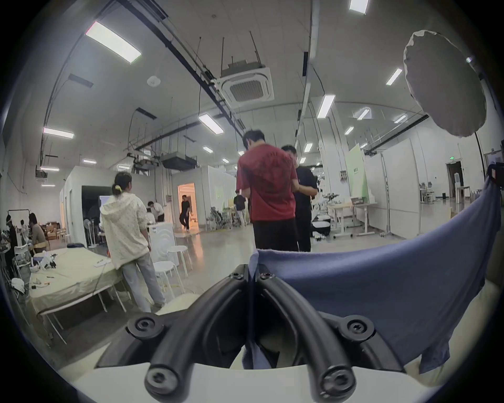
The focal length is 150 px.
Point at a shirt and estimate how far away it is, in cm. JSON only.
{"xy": [266, 170], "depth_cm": 102.8}
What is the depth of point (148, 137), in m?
5.942
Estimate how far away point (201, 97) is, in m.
4.542
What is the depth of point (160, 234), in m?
2.057
